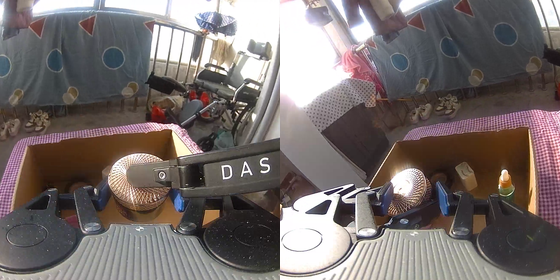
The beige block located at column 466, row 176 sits 11.2 inches from the camera.
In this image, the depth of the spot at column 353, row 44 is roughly 59.6 inches.
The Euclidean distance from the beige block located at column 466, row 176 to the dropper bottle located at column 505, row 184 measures 3.4 inches.
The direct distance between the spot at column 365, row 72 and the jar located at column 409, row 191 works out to 69.3 inches.
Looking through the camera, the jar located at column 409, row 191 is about 5.3 inches away.
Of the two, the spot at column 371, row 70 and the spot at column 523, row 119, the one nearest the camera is the spot at column 523, row 119.
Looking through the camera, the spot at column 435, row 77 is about 56.2 inches away.
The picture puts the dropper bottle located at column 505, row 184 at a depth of 8.2 inches.
